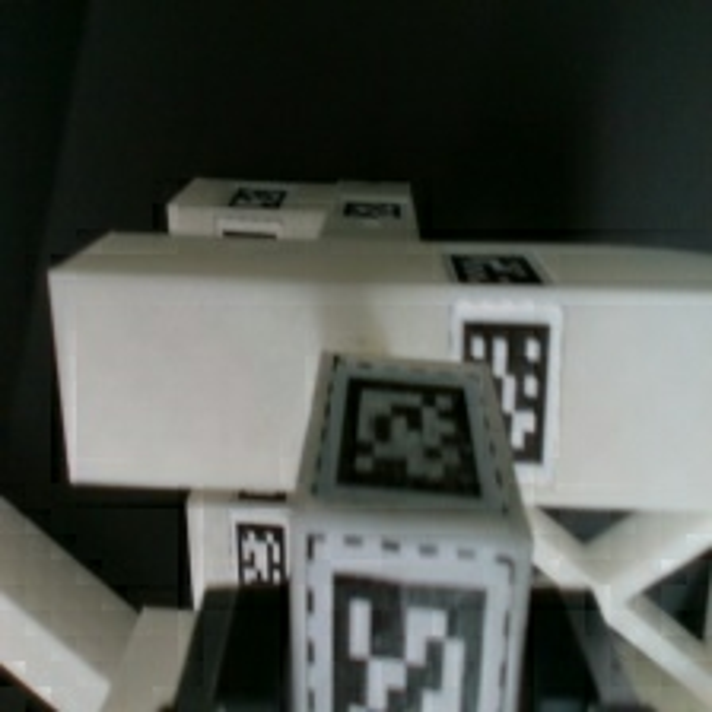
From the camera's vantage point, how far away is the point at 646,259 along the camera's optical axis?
128mm

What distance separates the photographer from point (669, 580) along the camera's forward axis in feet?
0.77

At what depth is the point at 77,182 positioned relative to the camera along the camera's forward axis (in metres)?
0.22

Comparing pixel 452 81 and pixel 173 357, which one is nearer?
pixel 173 357

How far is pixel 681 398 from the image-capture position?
0.12m

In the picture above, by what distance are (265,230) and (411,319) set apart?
84 mm

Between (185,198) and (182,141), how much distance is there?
0.03 meters

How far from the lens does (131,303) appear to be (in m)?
0.12

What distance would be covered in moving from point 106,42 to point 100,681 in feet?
0.51

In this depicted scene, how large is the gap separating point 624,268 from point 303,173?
12.9cm

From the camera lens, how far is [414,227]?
0.17 m

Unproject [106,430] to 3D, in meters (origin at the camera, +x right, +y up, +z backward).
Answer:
(-0.063, -0.011, -0.125)

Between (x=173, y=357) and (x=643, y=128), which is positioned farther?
(x=643, y=128)

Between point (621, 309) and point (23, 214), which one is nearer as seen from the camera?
point (621, 309)

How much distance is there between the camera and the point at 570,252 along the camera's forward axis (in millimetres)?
134

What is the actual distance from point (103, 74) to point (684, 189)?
0.791 feet

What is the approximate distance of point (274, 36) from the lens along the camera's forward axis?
0.668ft

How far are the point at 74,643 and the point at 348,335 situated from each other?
0.602 feet

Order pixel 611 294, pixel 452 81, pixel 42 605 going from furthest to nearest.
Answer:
1. pixel 42 605
2. pixel 452 81
3. pixel 611 294

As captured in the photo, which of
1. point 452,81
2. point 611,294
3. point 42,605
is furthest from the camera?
point 42,605

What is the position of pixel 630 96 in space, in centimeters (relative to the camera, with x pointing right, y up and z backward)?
(10.8, 5.7, -20.2)

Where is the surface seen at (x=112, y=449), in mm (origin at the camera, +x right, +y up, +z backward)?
(-62, -14, -126)

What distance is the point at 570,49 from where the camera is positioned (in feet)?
0.66
